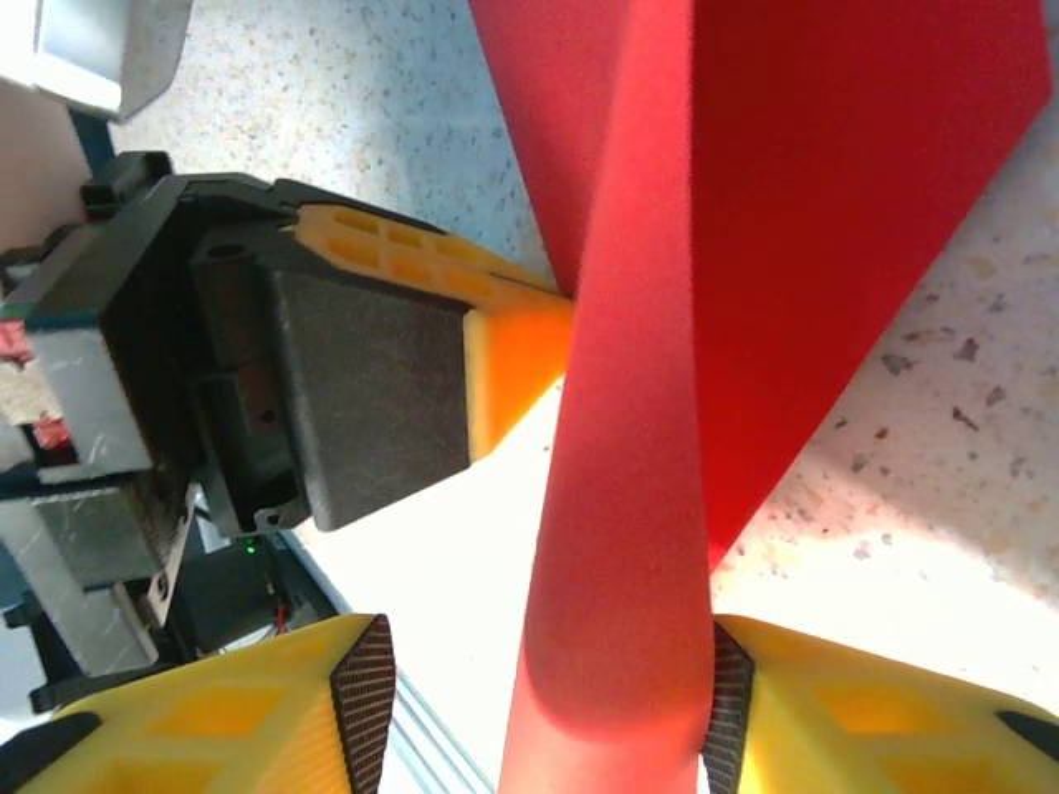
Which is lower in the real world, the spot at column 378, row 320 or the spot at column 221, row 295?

The spot at column 378, row 320 is lower.

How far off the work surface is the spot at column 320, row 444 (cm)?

Its height is 6.3 cm.

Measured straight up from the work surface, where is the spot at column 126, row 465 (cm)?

Its height is 9.5 cm.

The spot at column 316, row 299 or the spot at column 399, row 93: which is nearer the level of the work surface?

It's the spot at column 399, row 93.

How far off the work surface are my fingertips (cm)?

The tips are 5.6 cm up.

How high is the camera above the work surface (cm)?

It's 10.1 cm up.

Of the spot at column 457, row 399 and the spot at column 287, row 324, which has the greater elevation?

It's the spot at column 287, row 324.

